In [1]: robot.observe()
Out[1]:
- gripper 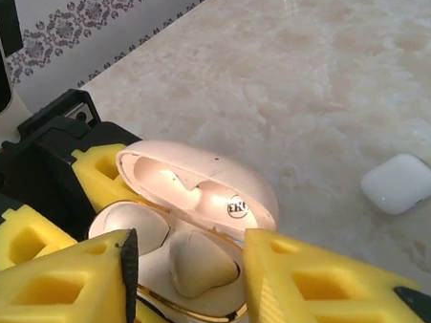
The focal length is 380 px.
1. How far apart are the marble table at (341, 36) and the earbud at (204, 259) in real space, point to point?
19.1 inches
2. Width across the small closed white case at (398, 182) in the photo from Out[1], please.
2.4 inches
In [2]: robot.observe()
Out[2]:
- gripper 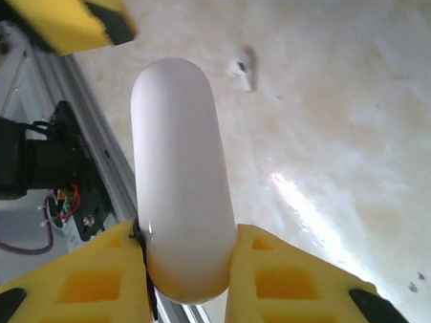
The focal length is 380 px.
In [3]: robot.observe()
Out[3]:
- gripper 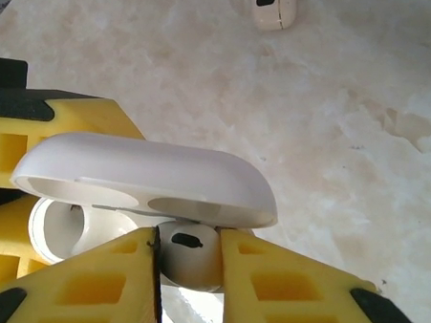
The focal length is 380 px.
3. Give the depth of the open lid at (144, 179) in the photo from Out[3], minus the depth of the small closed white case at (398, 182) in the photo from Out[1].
-10.1 inches
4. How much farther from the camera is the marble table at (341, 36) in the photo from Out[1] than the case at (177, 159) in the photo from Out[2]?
17.1 inches
